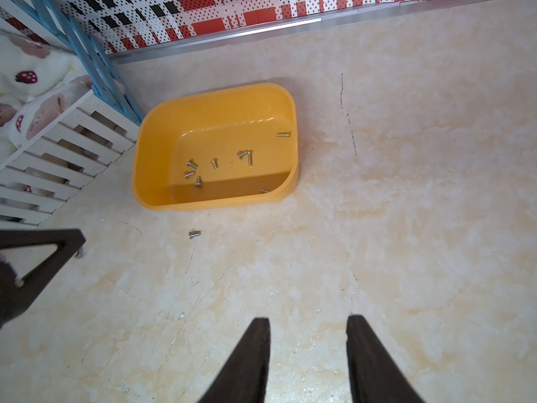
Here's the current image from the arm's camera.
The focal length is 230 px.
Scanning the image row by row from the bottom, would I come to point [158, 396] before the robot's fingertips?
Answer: Yes.
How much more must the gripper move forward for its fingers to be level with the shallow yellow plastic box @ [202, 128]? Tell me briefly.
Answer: Approx. 14.1 inches.
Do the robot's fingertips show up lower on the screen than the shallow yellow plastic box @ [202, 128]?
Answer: Yes.
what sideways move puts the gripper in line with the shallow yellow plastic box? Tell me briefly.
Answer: Approximately 7.2 inches to the left.
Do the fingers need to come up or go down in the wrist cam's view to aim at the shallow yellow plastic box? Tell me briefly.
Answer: Up in the wrist-cam view.
